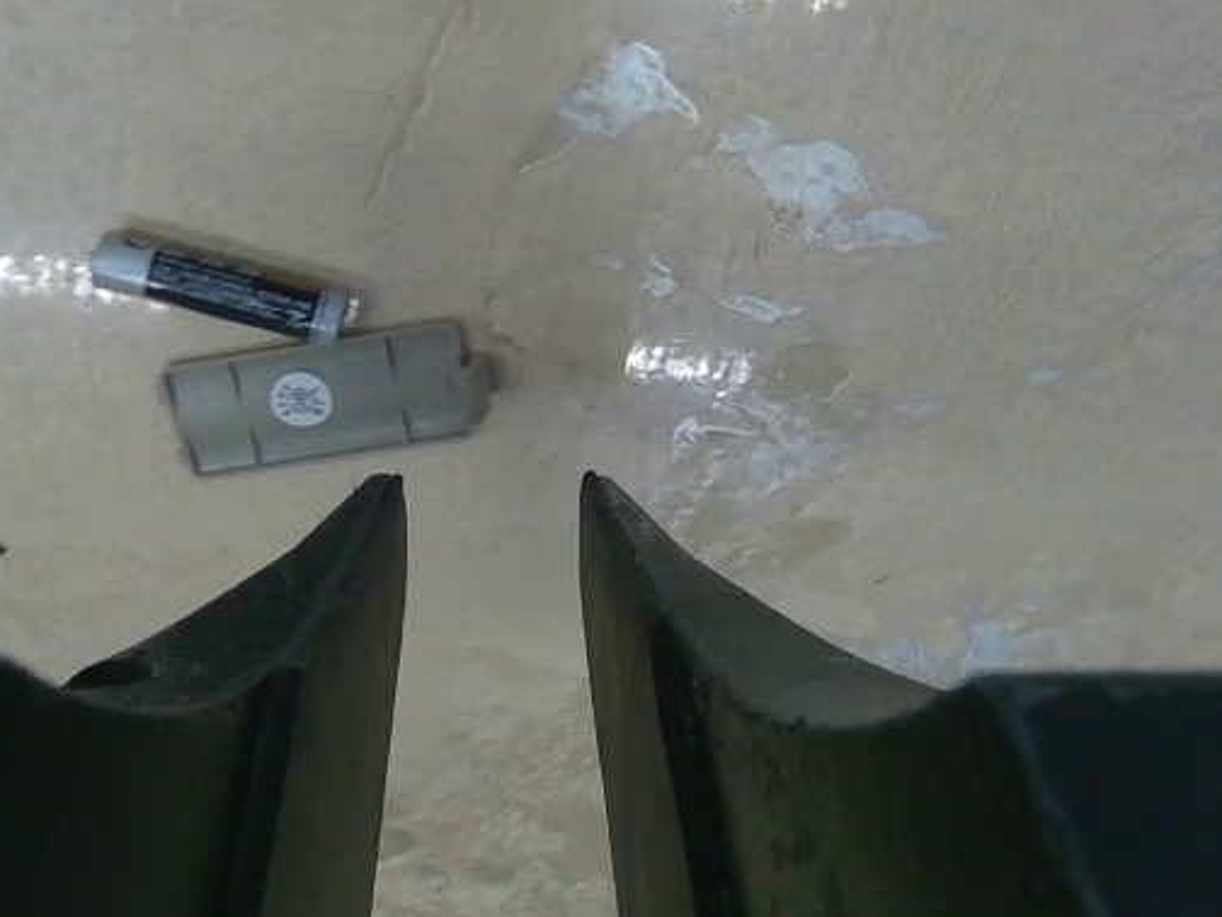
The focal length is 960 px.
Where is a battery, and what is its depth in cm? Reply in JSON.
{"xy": [226, 285], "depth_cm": 16.2}
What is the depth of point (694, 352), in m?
0.176
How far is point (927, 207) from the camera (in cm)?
16.5
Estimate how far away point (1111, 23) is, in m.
0.153
